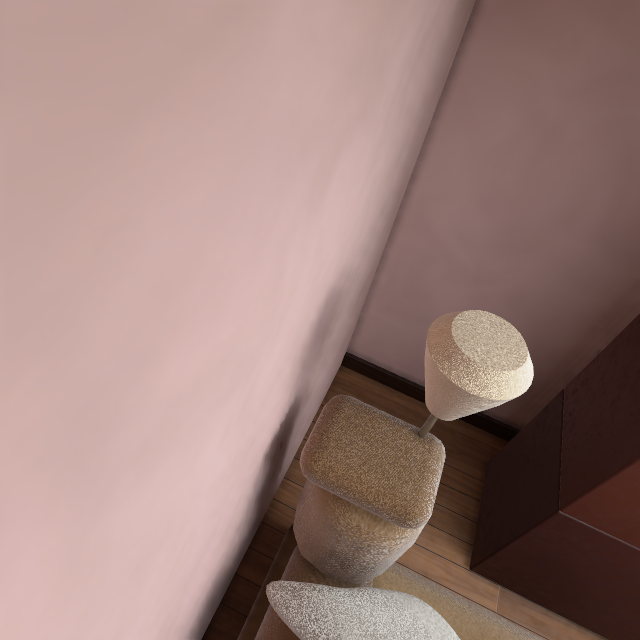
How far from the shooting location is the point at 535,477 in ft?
6.86

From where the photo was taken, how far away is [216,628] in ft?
6.61

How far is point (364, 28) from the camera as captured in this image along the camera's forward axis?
59.3cm

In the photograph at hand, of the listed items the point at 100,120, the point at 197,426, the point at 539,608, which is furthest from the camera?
the point at 539,608

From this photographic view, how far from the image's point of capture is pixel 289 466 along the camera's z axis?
256.6 cm

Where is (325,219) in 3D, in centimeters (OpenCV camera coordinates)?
(1.0, -18.1, 84.3)

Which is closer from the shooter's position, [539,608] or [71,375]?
[71,375]

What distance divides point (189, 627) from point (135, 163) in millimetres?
1594

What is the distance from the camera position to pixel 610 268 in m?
2.02

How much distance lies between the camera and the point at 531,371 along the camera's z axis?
1066 millimetres

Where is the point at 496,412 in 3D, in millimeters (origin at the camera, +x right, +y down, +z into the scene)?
(1082, 567, 2864)

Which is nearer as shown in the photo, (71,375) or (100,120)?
(100,120)

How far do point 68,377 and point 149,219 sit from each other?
12.0 centimetres

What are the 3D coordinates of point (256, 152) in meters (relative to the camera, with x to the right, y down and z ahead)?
(-0.060, -0.159, 0.444)

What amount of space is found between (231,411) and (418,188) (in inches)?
65.10

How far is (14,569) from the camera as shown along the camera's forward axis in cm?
35.0

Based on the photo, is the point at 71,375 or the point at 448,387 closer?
the point at 71,375

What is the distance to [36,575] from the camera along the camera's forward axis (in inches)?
15.20

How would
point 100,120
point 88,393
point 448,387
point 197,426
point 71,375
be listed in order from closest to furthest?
point 100,120, point 71,375, point 88,393, point 197,426, point 448,387

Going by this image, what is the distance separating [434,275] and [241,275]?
6.492ft

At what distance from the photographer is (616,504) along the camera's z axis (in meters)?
1.62

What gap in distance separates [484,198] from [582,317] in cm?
76.5

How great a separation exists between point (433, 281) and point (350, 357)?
833 mm
